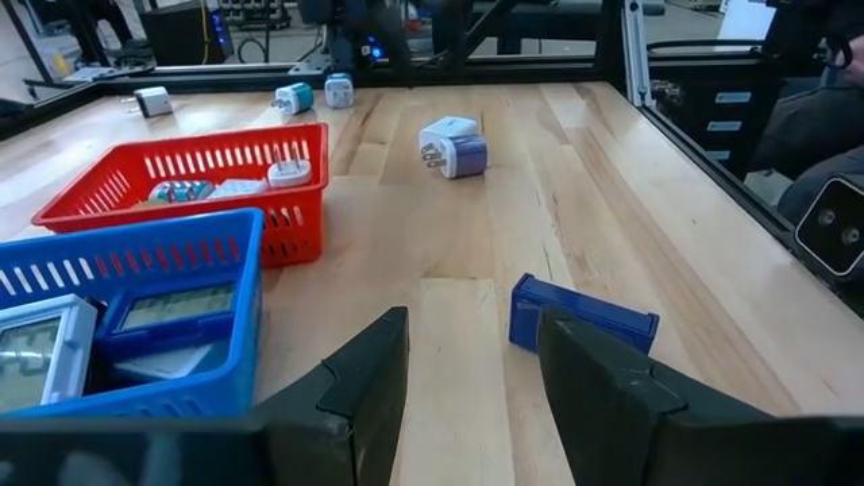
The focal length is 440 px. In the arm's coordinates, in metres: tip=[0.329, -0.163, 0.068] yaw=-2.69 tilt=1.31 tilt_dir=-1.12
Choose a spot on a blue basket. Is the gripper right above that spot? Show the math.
Blue basket: at (97, 262)
Going straight down, the gripper lands: below the picture
Gap right in the picture ≈ -0.180 m
Gap up in the picture ≈ 0.094 m
Picture right, in the arm's axes = (cos(yaw), sin(yaw)) = (cos(-2.69), sin(-2.69)) = (-0.900, -0.436)
Picture up, in the arm's axes = (-sin(yaw), cos(yaw)) = (0.436, -0.900)
Move = gap right × picture right + gap up × picture up = -0.180 × (-0.900, -0.436) + 0.094 × (0.436, -0.900) = (0.203, -0.006) m
Target = tip + move = (0.329, -0.163) + (0.203, -0.006) = (0.532, -0.169) m
Distance to move = √(0.203² + (-0.006)²) = 0.203 m
Lined up (within 0.02 m)? 0.203 ≥ 0.02, so no
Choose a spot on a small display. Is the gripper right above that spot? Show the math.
Small display: at (157, 309)
Going straight down, the gripper lands: below the picture
Gap right in the picture ≈ -0.141 m
Gap up in the picture ≈ 0.069 m
Picture right, in the arm's axes = (cos(yaw), sin(yaw)) = (cos(-2.69), sin(-2.69)) = (-0.900, -0.436)
Picture up, in the arm's axes = (-sin(yaw), cos(yaw)) = (0.436, -0.900)
Move = gap right × picture right + gap up × picture up = -0.141 × (-0.900, -0.436) + 0.069 × (0.436, -0.900) = (0.157, -0.001) m
Target = tip + move = (0.329, -0.163) + (0.157, -0.001) = (0.486, -0.164) m
Distance to move = √(0.157² + (-0.001)²) = 0.157 m
Lined up (within 0.02 m)? 0.157 ≥ 0.02, so no
